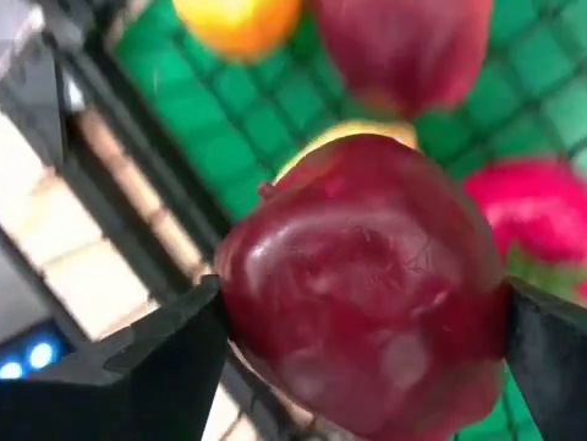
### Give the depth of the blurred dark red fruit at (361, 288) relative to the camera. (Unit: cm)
Roughly 7.9 centimeters.

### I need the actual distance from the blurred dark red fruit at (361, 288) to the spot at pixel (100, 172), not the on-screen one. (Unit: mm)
Roughly 232 millimeters.

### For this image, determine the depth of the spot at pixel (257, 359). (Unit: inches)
Roughly 3.7 inches.

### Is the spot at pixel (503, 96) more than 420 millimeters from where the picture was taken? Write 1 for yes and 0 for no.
0

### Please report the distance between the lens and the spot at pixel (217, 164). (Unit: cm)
Roughly 24.3 centimeters.

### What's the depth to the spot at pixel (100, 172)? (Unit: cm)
Roughly 26.3 centimeters.

